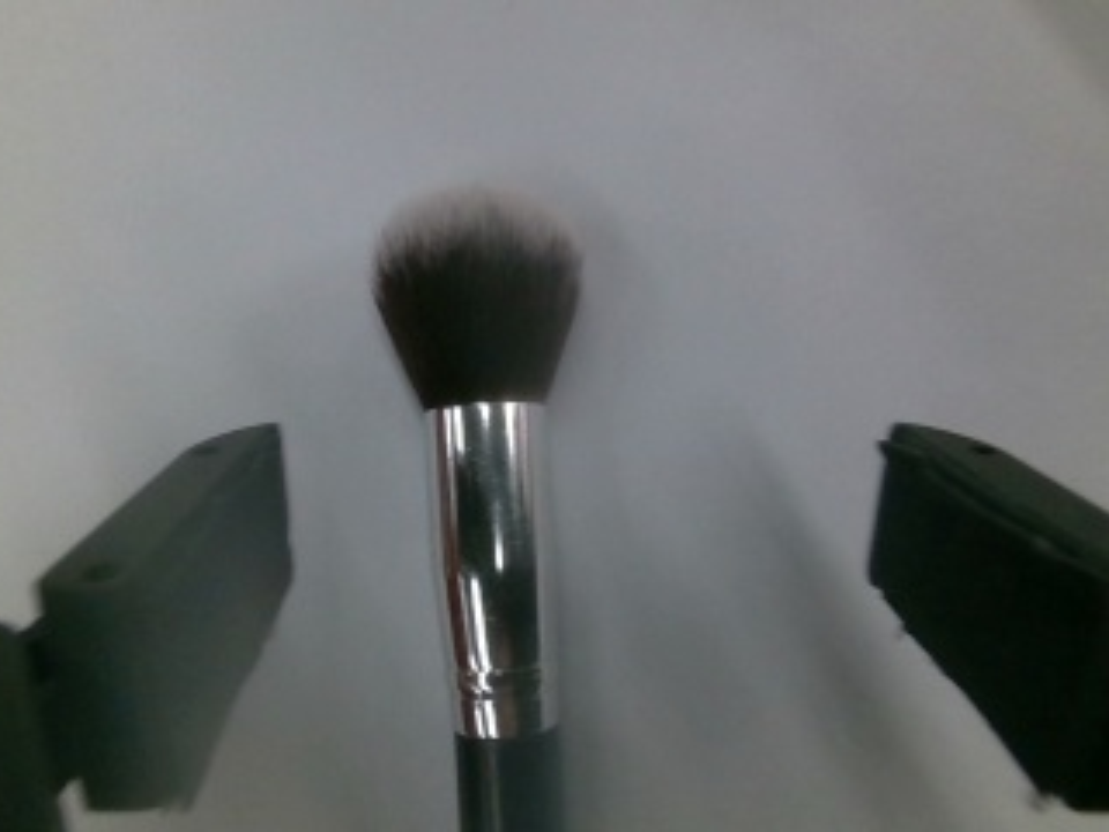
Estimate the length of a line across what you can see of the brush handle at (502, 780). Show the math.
True span ≈ 1.5 cm
Edge pixels: (459, 780), (559, 780)
Span in the image = 559 − 459 = 100 px
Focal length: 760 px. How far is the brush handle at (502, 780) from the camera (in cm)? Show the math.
Depth = focal length × true span / span in the image = 760 × 1.5 / 100 = 11.4 cm
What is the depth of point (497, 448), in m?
0.12
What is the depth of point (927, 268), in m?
0.13
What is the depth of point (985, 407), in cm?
12.8
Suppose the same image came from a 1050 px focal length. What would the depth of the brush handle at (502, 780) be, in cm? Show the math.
Depth = focal length × true span / span in the image = 1050 × 1.5 / 100 = 15.8 cm
